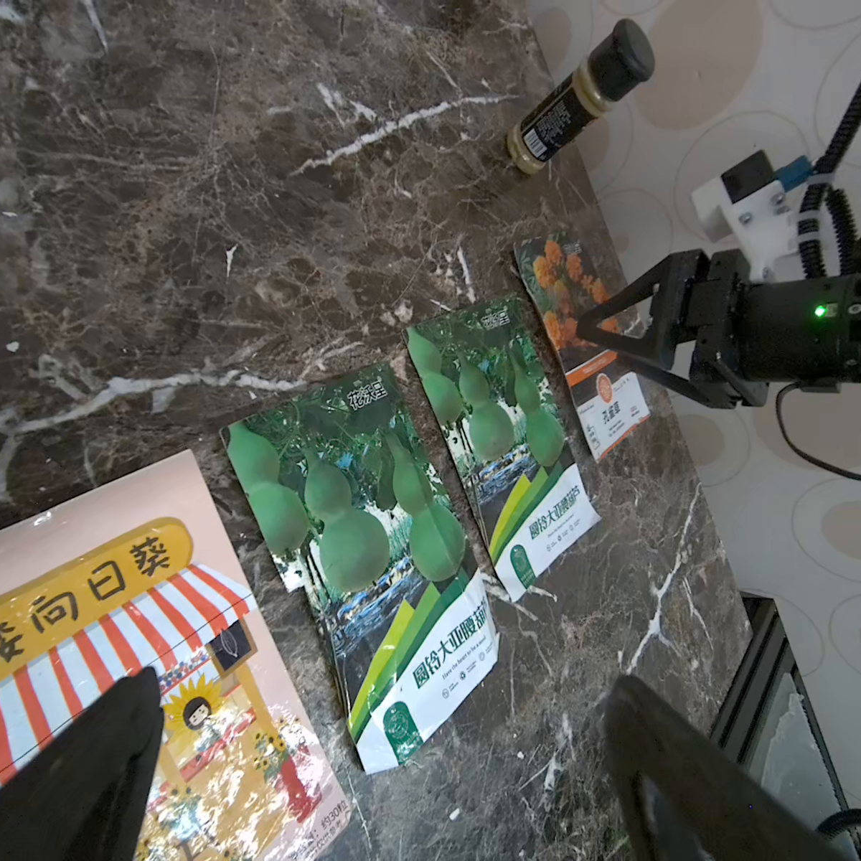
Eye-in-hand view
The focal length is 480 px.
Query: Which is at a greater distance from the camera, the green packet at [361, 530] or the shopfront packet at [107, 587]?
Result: The green packet
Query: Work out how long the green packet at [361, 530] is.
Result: 0.174 meters
